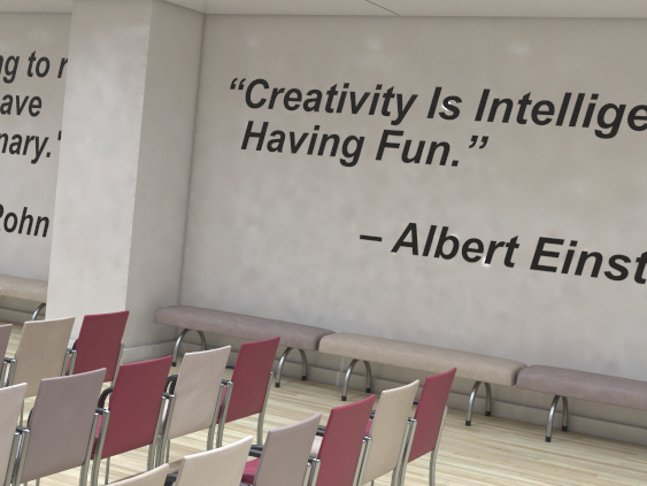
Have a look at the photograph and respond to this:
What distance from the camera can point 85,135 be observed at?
10.1 meters

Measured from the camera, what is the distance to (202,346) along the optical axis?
1034 centimetres

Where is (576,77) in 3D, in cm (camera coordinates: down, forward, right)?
(-142, 860, 217)

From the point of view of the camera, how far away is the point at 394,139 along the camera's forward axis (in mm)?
9436

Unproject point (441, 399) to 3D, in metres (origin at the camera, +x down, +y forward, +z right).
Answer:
(0.91, 5.95, 0.69)

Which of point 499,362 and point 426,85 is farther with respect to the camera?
point 426,85

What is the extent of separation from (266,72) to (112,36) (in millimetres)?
1533

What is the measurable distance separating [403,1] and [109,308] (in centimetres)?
409

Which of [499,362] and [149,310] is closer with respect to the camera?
[499,362]

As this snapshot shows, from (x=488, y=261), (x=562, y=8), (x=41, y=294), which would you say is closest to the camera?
(x=562, y=8)

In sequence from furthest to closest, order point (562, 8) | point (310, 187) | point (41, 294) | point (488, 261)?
1. point (41, 294)
2. point (310, 187)
3. point (488, 261)
4. point (562, 8)

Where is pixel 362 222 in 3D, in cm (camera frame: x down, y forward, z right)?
(-20, 961, 37)

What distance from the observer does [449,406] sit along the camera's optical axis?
914cm

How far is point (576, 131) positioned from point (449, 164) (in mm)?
1189

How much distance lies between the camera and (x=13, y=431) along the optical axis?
476 cm

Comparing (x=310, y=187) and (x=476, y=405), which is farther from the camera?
(x=310, y=187)

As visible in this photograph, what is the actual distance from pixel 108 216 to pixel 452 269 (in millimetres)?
3381

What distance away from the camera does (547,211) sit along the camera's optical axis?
28.7 feet

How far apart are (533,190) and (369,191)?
1.60 meters

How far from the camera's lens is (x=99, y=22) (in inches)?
394

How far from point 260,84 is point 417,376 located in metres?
3.27

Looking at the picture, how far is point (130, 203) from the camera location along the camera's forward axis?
985 cm

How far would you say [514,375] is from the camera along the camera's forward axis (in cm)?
838
